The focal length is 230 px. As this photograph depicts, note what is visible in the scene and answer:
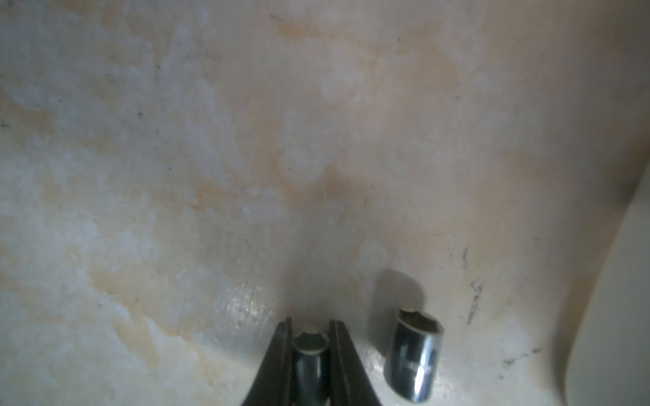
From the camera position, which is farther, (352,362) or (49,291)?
(49,291)

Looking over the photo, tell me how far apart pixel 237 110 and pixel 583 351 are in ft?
0.534

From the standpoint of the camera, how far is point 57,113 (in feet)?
0.331

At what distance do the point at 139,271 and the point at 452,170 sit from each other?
140 mm

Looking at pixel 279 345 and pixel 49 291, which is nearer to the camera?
pixel 279 345

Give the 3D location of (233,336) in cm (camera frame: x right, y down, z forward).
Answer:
(-3.7, 5.5, 10.1)

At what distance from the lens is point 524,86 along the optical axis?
0.277 ft

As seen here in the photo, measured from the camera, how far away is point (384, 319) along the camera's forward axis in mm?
95

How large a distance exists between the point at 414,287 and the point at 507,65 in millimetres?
87

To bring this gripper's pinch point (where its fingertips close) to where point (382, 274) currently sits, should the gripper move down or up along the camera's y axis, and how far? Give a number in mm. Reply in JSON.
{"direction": "up", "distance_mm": 23}

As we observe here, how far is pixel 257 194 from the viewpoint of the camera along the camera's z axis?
3.77 inches

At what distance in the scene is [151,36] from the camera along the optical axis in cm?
9.5

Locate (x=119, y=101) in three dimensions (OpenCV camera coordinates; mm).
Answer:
(-85, -42, 98)

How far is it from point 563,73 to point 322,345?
0.127 meters

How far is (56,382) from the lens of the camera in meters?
0.110

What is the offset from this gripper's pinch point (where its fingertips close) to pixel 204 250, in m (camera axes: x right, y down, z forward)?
(-0.049, -0.031, 0.004)

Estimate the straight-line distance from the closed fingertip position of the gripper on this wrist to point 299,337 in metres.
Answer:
0.014

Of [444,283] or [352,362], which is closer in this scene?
[352,362]

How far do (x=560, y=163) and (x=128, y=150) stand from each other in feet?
0.572

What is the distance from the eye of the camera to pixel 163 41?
95mm

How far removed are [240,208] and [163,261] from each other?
4.2 cm

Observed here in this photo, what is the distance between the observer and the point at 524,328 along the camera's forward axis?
0.090m

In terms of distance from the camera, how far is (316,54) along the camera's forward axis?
90 millimetres

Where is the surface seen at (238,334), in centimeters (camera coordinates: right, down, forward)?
(-3.4, 5.4, 10.1)

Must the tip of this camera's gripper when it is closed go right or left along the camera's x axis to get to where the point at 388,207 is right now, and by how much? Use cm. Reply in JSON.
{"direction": "right", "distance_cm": 2.9}
